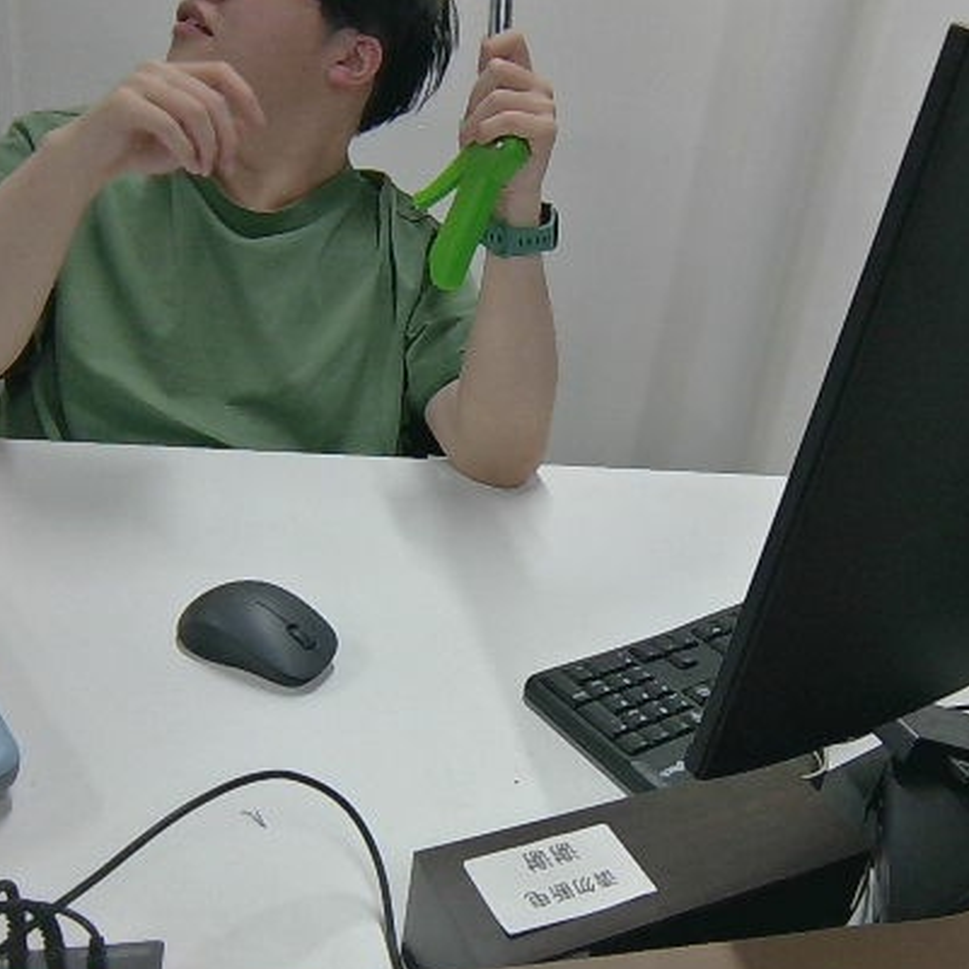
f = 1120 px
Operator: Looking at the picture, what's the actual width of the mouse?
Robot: about 6.1 centimeters
